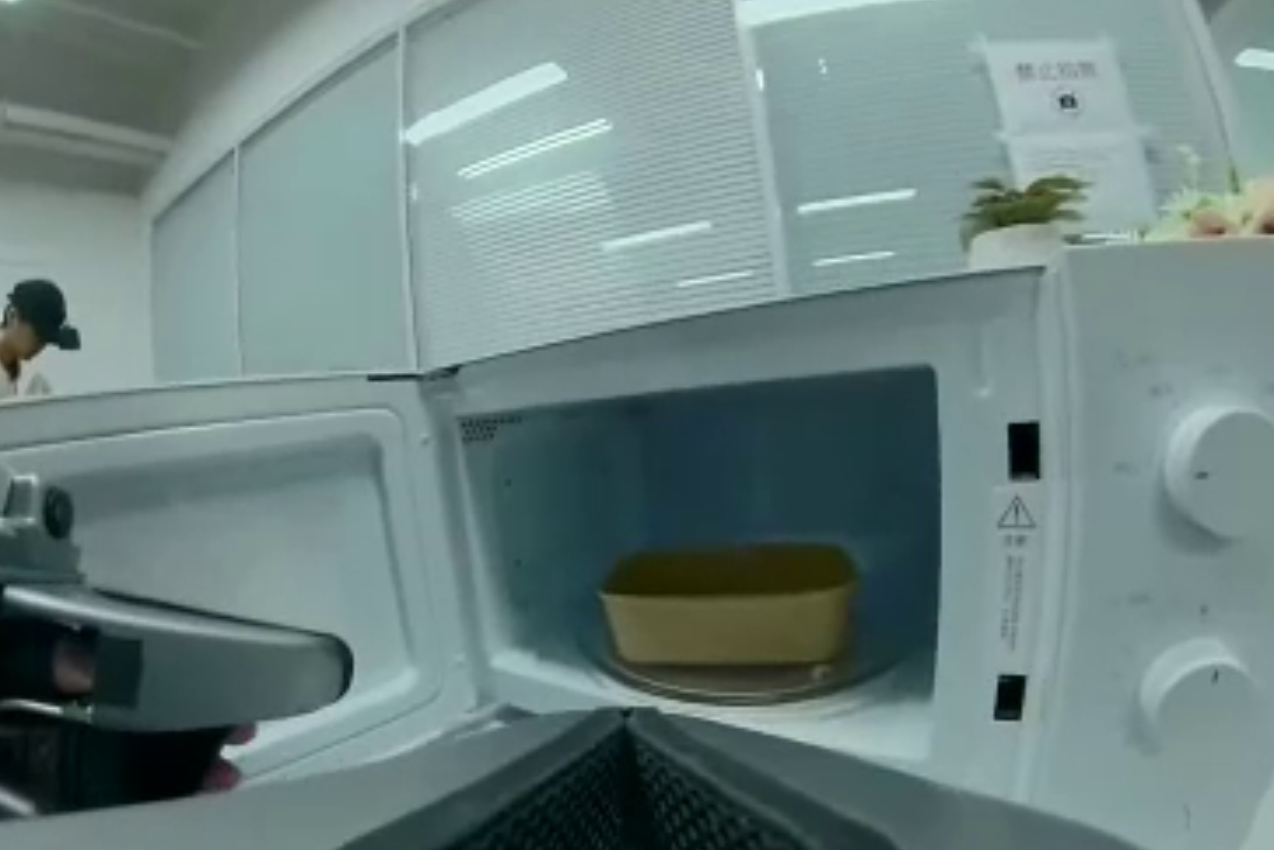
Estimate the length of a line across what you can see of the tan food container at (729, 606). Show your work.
Actual size ≈ 15.3 cm
Edges: (603, 610), (852, 603)
Size in pixels = √((852 - 603)² + (610 - 603)²) = 249 px
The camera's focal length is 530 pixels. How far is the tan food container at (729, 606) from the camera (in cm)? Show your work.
Distance = focal length · actual size / size in pixels = 530 · 15.3 / 249 = 32.6 cm
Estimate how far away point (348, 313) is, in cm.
165.2
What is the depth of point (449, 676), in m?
0.336
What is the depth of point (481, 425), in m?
0.354
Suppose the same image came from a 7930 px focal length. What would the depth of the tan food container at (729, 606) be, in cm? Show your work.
Distance = focal length · actual size / size in pixels = 7930 · 15.3 / 249 = 487.3 cm
